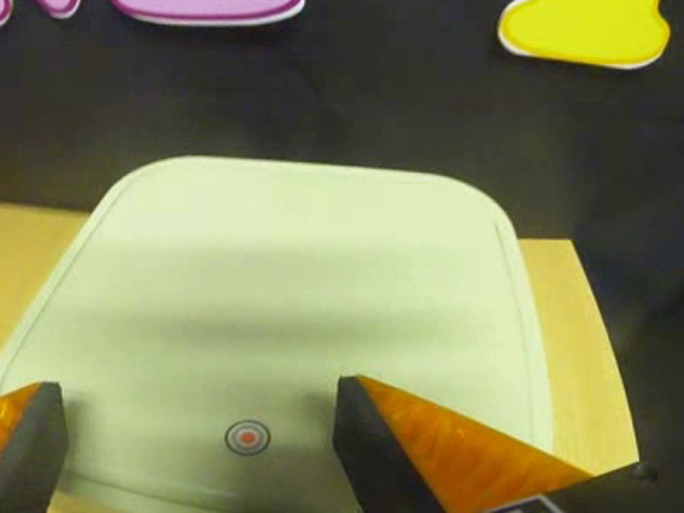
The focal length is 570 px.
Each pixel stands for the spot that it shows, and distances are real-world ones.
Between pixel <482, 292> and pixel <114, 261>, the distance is 6 in.
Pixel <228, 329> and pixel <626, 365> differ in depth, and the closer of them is pixel <228, 329>.
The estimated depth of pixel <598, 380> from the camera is 20 in.
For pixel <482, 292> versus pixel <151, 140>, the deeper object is pixel <151, 140>.
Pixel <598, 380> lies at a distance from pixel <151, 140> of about 20 in.
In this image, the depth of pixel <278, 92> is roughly 17 in.
